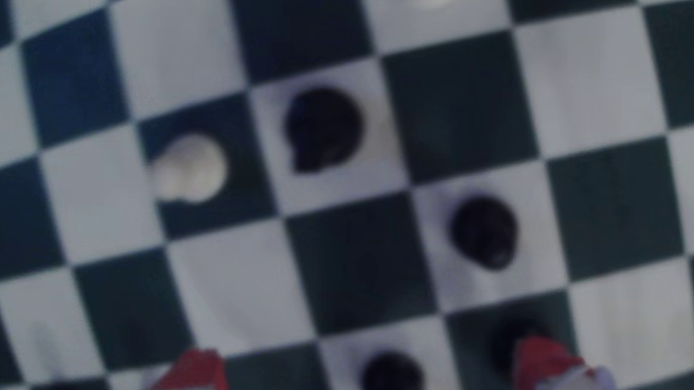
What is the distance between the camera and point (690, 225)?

It's roughly 18.8cm from the lens.

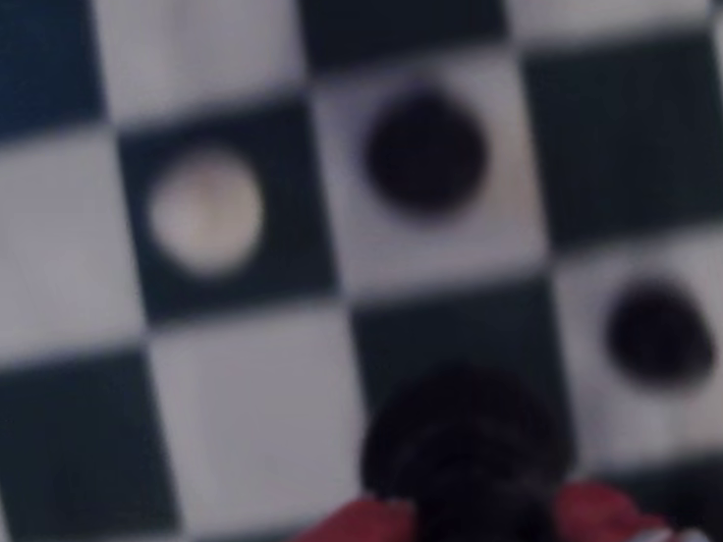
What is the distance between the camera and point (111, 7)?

It's roughly 21.1cm from the lens.

